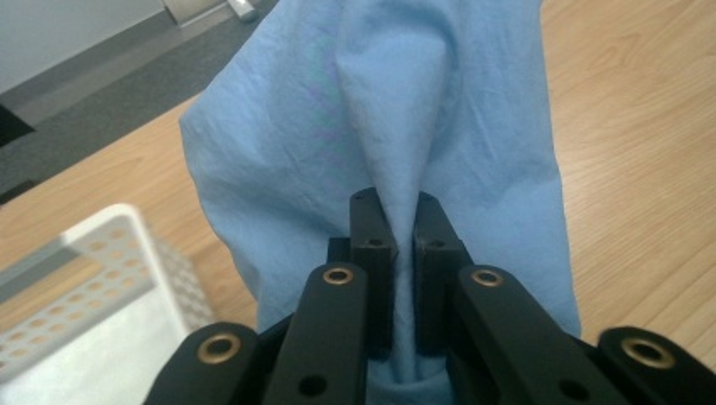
What's the length of the vector from the point at [110, 367] to the point at [374, 238], in inches?
Answer: 10.8 in
What's the length of the vector from the point at [259, 135] to the point at [676, 147], in inches?
Answer: 11.9 in
What's the length of the vector from the point at [306, 127] to the point at [534, 188], in inches?
Answer: 3.2 in
Which one is deeper in the image, the point at [110, 367] or the point at [374, 238]?
Answer: The point at [110, 367]
